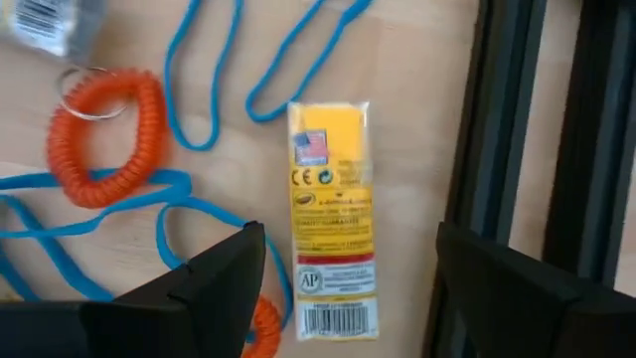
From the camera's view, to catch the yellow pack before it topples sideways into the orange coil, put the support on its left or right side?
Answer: left
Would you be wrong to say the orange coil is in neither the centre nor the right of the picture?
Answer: no
